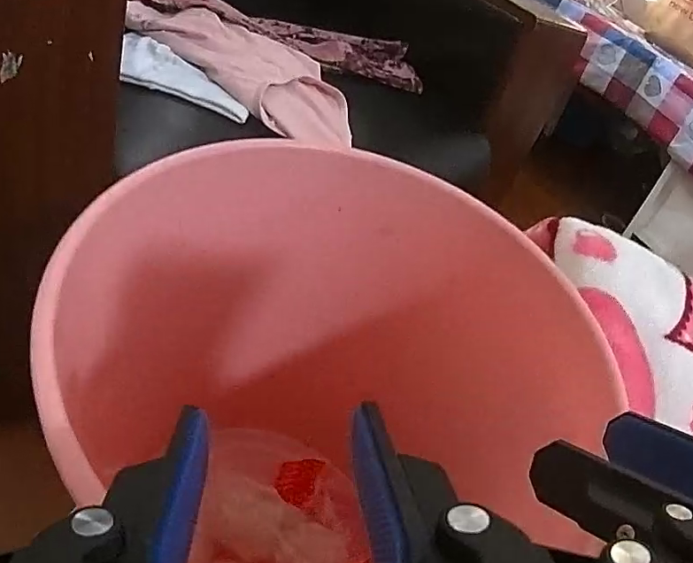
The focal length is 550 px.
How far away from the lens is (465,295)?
0.27 metres

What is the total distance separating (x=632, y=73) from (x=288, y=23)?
0.86m

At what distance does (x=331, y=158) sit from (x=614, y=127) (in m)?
1.85

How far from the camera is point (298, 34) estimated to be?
0.77 metres

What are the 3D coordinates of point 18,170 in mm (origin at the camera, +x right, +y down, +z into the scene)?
(-257, -89, 370)

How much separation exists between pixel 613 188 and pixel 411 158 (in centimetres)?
135.3

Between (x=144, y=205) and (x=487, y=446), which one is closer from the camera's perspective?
(x=144, y=205)

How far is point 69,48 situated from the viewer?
32.9cm

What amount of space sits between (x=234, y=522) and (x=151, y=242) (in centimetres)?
16.2

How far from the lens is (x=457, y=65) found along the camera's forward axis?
76.4 cm

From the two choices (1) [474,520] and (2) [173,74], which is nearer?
(1) [474,520]

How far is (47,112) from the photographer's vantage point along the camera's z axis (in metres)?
0.35

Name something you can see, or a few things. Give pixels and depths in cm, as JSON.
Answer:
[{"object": "pink bucket", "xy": [288, 165], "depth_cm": 25.2}]

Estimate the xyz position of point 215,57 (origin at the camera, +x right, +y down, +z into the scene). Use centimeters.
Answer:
(-14.8, -26.2, 58.6)

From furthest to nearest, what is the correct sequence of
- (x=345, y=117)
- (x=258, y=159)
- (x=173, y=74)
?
(x=345, y=117) → (x=173, y=74) → (x=258, y=159)

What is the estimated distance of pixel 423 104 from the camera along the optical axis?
0.74 m

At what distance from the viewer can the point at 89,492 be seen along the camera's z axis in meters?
0.11

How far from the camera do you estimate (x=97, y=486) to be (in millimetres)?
114
